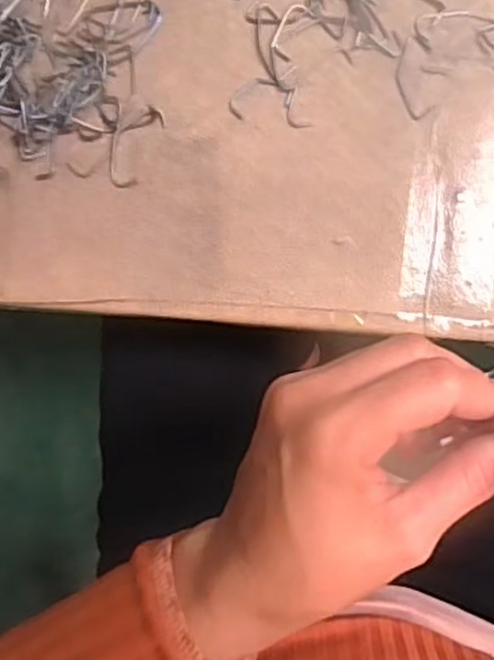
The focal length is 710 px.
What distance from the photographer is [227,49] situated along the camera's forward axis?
1.162 feet

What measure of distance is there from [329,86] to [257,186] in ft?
0.203

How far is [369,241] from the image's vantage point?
34.8 centimetres

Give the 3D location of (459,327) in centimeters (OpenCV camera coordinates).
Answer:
(10.4, -0.2, 34.3)

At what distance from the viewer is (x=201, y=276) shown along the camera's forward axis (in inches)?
13.92

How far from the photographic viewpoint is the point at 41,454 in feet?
4.078

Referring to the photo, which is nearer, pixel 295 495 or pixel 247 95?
pixel 295 495

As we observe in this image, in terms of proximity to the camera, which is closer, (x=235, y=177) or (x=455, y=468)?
(x=455, y=468)

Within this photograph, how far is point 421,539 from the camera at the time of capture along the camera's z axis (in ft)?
0.757

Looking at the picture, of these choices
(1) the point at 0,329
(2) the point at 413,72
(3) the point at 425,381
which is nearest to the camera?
(3) the point at 425,381

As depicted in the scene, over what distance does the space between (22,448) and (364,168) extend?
3.334 feet

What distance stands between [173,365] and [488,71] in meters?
0.273

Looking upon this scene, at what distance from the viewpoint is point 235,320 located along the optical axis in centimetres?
35.5

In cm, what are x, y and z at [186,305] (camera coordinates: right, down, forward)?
(-3.0, -1.3, 35.6)

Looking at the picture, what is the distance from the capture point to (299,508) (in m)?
0.224

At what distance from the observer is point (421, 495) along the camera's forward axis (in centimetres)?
23.1

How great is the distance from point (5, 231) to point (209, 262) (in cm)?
10.8

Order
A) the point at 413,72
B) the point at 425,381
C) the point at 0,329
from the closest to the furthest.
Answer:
1. the point at 425,381
2. the point at 413,72
3. the point at 0,329

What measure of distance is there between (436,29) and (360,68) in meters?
0.042

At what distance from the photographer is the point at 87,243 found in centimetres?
36.2

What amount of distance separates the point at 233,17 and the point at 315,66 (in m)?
0.051

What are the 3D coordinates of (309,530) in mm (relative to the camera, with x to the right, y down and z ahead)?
(20, 62, 225)

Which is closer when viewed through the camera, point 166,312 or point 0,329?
point 166,312
